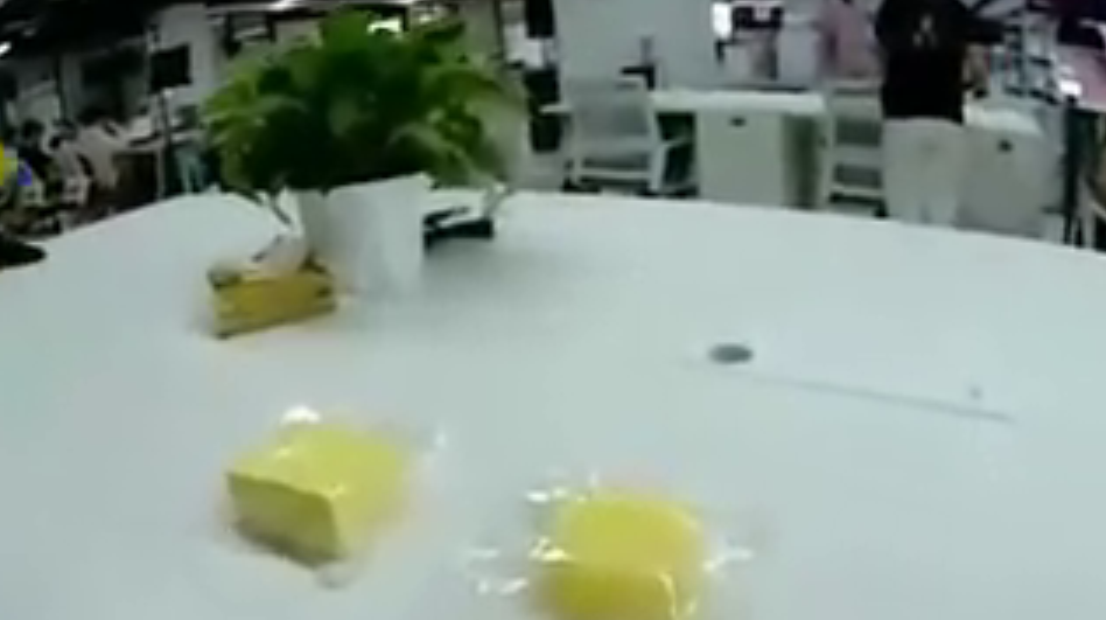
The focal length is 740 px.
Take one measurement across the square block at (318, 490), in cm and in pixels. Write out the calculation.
Actual size ≈ 10.8 cm
Edge pixels: (229, 490), (407, 490)
Size in the image = 407 − 229 = 178 px
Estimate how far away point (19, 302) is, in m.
1.078
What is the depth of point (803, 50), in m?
4.780
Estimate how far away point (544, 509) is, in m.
0.425
